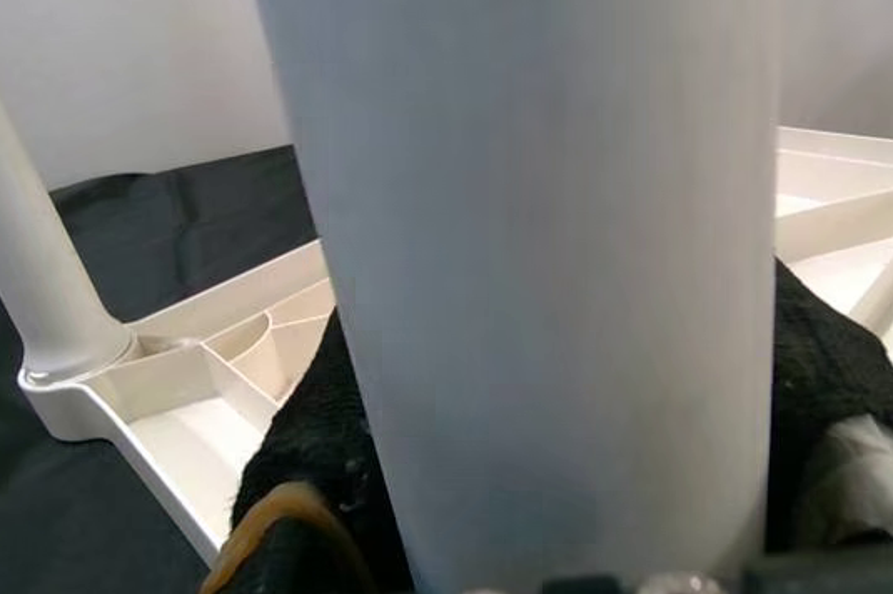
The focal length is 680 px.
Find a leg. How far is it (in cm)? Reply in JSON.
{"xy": [523, 186], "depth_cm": 5.7}
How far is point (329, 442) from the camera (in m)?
0.062
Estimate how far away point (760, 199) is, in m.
0.064
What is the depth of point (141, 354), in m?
0.284
